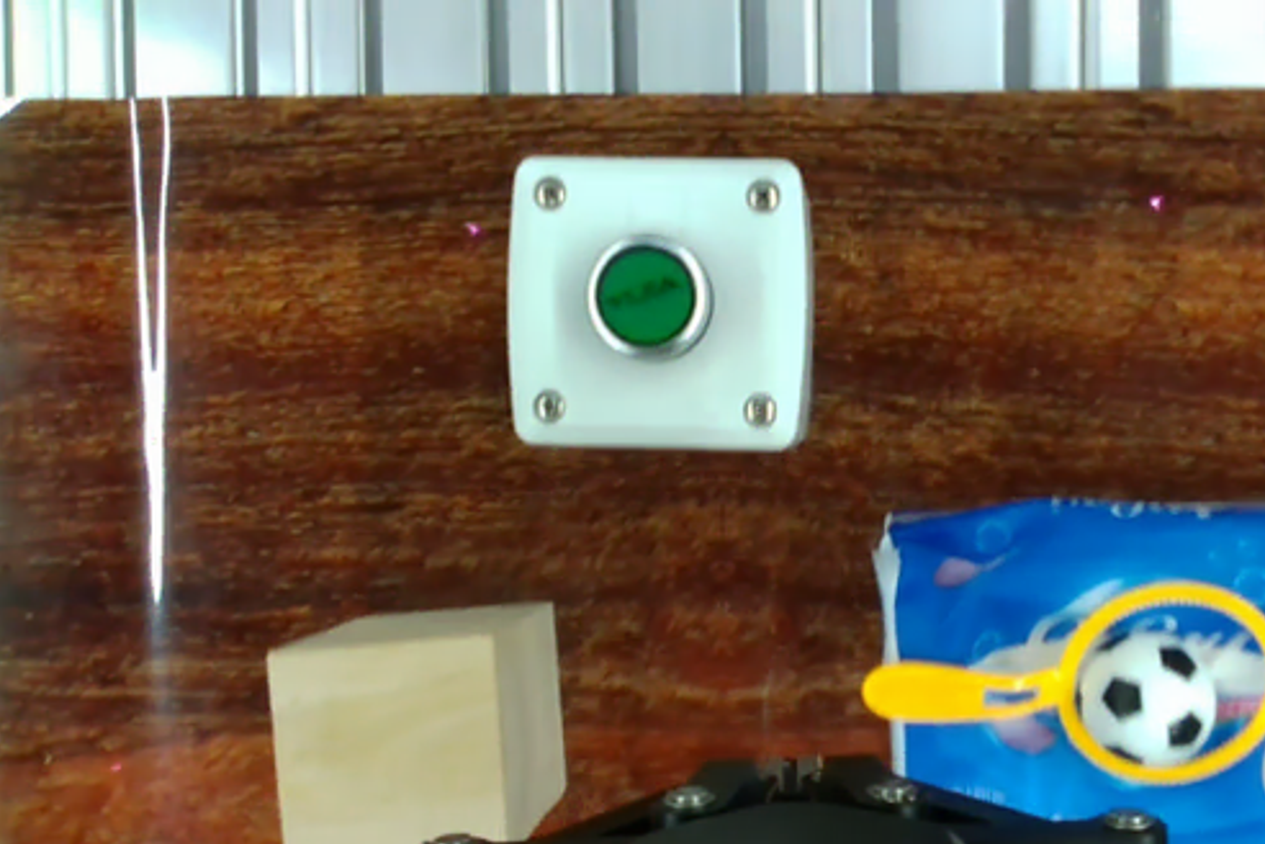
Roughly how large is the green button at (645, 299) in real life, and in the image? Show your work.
Physical size ≈ 2.4 cm
Opposite edges: (645, 245), (645, 346)
Apparent size = 346 - 245 = 101 px
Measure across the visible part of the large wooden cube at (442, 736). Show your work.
Physical size ≈ 7.8 cm
Opposite edges: (277, 751), (559, 727)
Apparent size = √((559 - 277)² + (751 - 727)²) = 283 px
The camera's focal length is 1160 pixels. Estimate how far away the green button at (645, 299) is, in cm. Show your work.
Depth = focal length · physical size / apparent size = 1160 · 2.4 / 101 = 27.6 cm
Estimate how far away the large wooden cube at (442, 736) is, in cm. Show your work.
Depth = focal length · physical size / apparent size = 1160 · 7.8 / 283 = 32.0 cm
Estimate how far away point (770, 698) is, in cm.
36.4
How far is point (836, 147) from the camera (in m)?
0.355
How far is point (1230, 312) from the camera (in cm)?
35.1
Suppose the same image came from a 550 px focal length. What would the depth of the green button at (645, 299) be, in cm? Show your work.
Depth = focal length · physical size / apparent size = 550 · 2.4 / 101 = 13.1 cm
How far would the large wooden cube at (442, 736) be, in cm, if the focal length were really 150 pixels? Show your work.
Depth = focal length · physical size / apparent size = 150 · 7.8 / 283 = 4.1 cm
